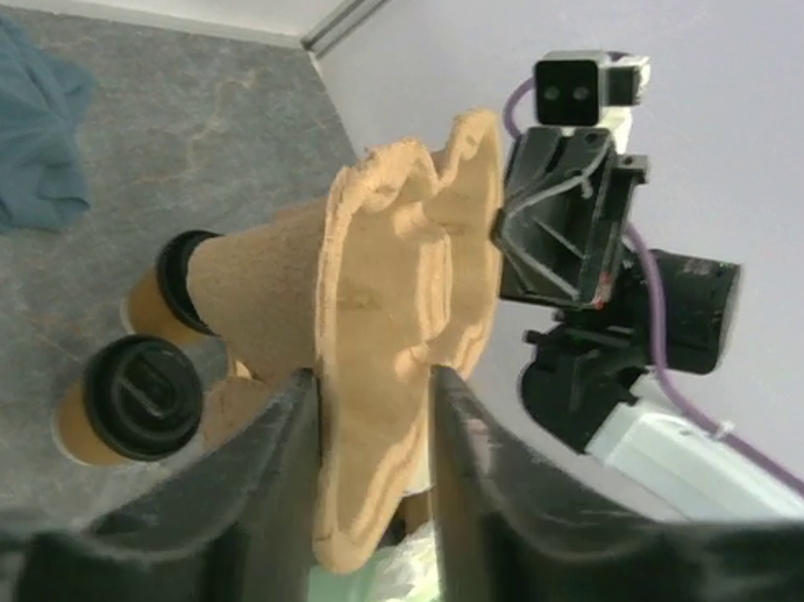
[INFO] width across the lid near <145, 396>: 78 mm
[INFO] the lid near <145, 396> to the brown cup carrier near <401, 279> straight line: 312 mm
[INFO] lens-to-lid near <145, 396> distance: 475 mm
